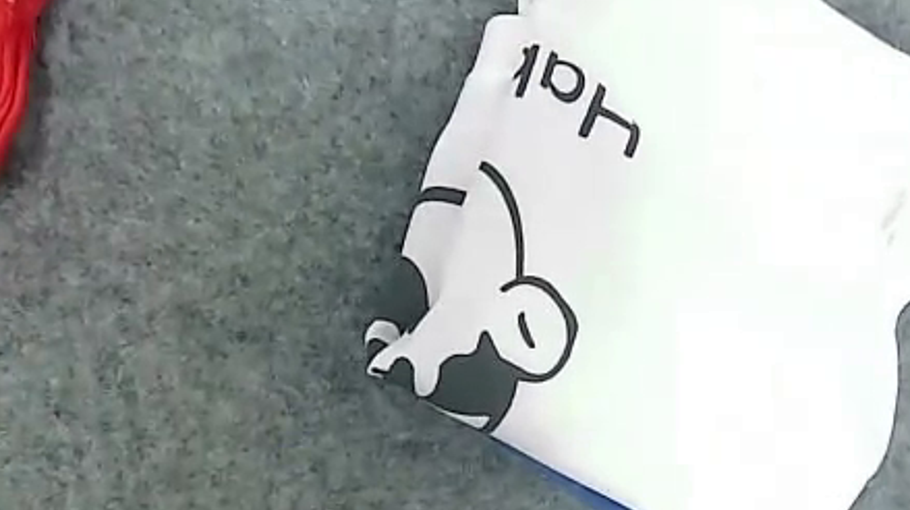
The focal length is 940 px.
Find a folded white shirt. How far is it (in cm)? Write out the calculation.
Pixel: (724, 272)
Edge pixels: (452, 115), (899, 315)
Span in the image = √((899 − 452)² + (315 − 115)²) = 490 px
Physical span ≈ 14.0 cm
Depth = focal length × physical span / span in the image = 940 × 14.0 / 490 = 26.9 cm
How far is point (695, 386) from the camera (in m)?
0.254
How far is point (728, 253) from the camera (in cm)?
25.8
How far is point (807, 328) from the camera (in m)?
0.261
